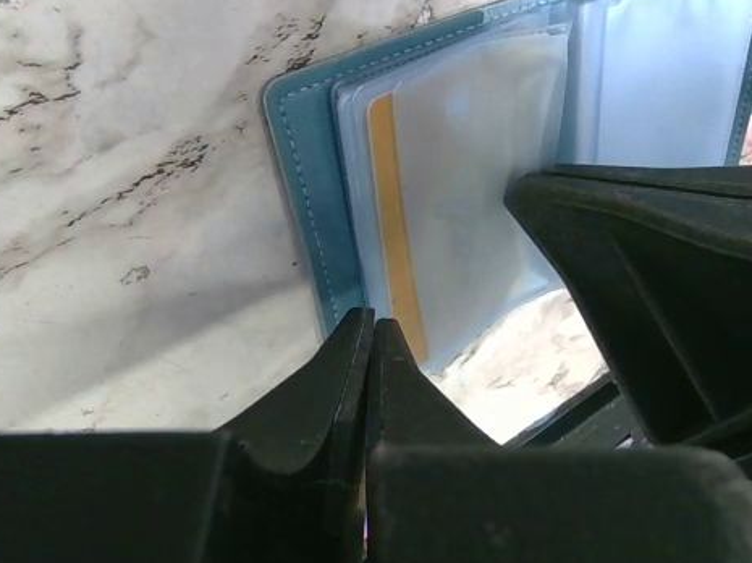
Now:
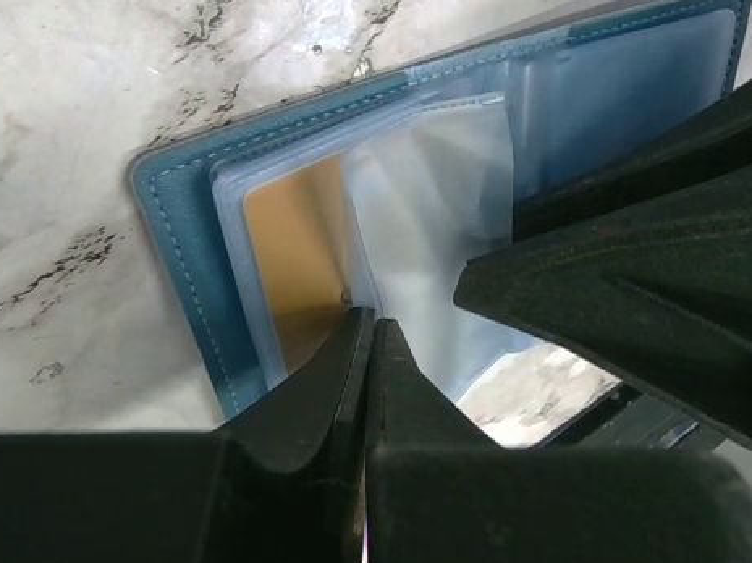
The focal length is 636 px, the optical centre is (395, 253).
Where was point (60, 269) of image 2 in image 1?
[160, 172]
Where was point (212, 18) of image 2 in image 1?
out of view
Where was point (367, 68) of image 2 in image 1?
[429, 15]
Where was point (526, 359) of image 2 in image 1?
[542, 324]
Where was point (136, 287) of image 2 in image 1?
[220, 198]
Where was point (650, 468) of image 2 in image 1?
on the gripper
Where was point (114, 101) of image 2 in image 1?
[224, 17]
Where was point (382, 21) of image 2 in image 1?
out of view
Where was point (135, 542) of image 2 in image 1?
on the gripper
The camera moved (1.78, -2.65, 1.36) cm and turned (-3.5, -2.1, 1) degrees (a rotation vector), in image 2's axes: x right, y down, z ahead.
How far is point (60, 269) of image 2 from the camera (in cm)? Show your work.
Same point in image 1: (160, 172)
Lens distortion: small
Without the rotation = (160, 172) rotated by (3.5, 2.1, -1) degrees = (182, 137)
Shift in y = 137 − 269 = -132 px
Pixels from centre = 137 − 253 = -116 px
Depth = (focal length × move down − pixels from centre × move ahead) ÷ shift = (636 × (-2.65) − (-116) × 1.36) ÷ (-132) = (-1685.4 − (-157.76)) ÷ (-132) = -1527.64 ÷ (-132) = 11.6 cm
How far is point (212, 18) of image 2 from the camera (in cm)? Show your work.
Same point in image 1: out of view, so can't triangulate
Depth by eye ≈ 10.7 cm
